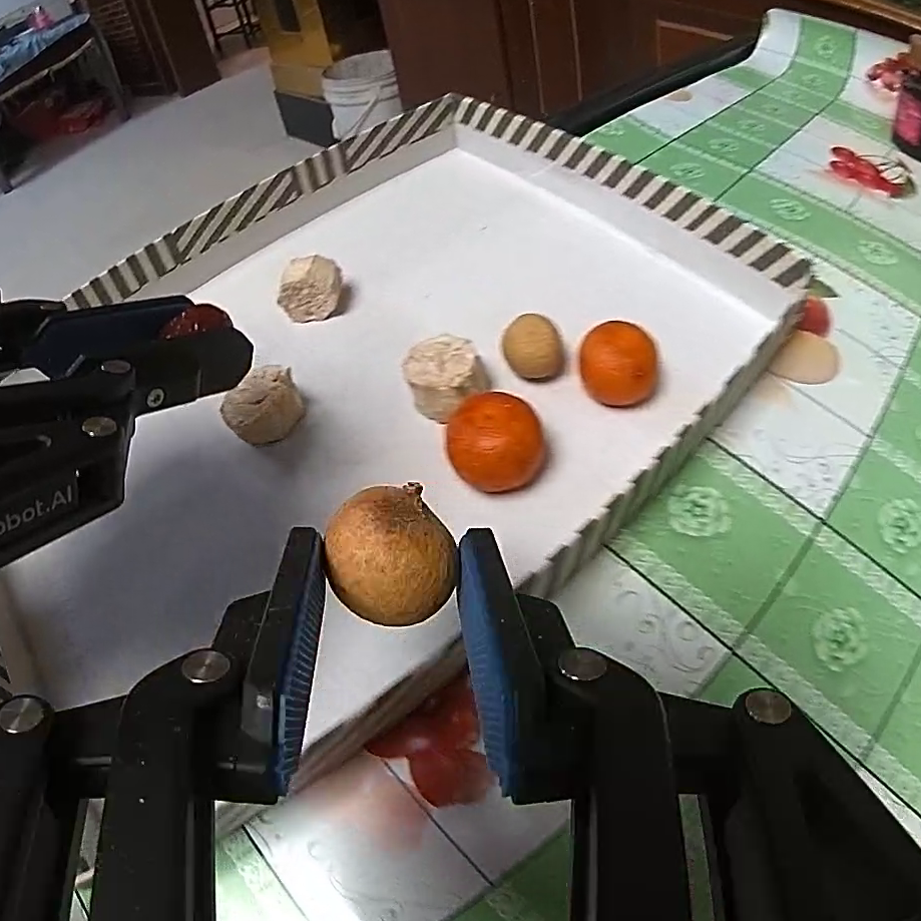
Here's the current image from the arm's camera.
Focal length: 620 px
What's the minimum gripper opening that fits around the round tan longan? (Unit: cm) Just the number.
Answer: 2.4
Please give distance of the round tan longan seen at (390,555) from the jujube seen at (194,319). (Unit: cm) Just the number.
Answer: 10.8
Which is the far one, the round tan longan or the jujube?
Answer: jujube
